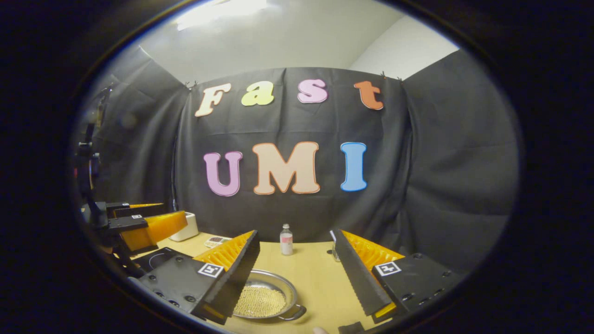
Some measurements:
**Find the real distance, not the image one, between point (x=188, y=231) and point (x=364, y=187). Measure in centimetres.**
approximately 106.8 cm

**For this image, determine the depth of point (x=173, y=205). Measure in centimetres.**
approximately 77.0 cm

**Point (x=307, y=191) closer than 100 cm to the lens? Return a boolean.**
true

